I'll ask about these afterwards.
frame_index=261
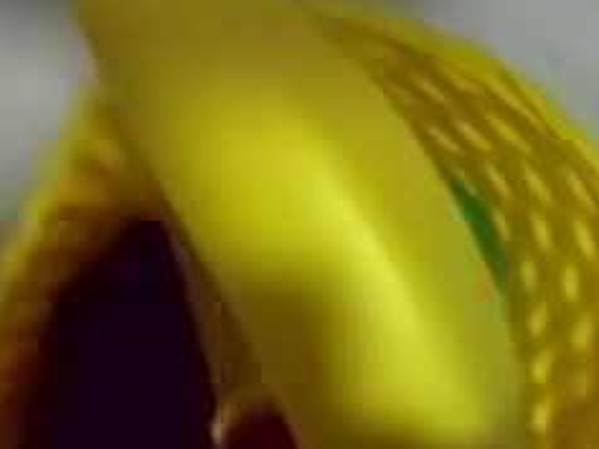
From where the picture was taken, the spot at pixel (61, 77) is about 331 millimeters away.
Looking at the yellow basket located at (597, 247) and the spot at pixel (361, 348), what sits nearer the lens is the spot at pixel (361, 348).
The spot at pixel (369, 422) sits 108 millimeters from the camera.
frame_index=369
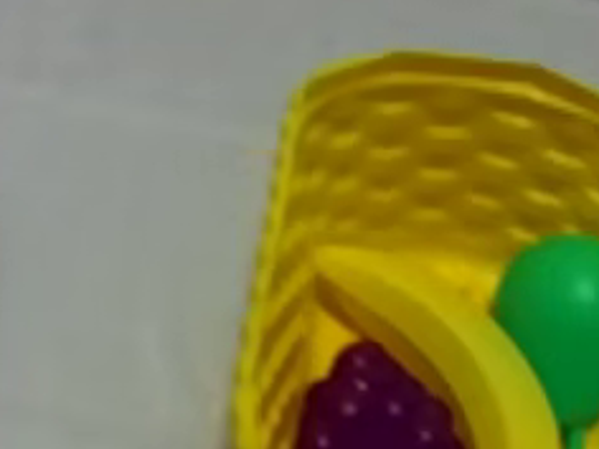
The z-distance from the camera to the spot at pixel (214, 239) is 429 millimeters.
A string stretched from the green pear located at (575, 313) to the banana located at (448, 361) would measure 51 millimeters.
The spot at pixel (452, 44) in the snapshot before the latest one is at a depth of 248 millimeters.
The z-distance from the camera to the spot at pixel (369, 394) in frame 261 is 107 millimeters.
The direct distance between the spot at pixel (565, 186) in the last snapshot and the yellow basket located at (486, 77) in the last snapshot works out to 61 millimeters.
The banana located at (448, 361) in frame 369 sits 362 millimeters from the camera.
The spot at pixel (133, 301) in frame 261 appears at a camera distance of 307 millimeters.
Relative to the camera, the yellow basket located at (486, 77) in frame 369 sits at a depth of 377 millimeters.
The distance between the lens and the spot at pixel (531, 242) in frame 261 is 317 millimeters.
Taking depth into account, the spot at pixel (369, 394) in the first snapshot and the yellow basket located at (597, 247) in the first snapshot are 205 millimeters apart.
